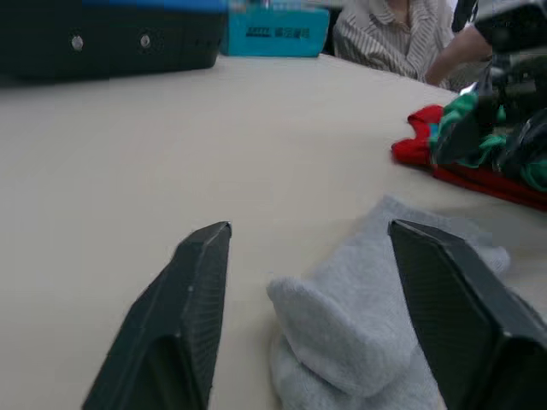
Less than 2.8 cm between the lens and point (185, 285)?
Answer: No.
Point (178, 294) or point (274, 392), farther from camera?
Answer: Point (274, 392).
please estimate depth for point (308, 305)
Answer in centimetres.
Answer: 14 cm.
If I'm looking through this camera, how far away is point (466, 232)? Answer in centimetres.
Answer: 24 cm.
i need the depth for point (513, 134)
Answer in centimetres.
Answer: 21 cm.
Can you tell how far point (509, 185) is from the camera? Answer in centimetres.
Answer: 32 cm.
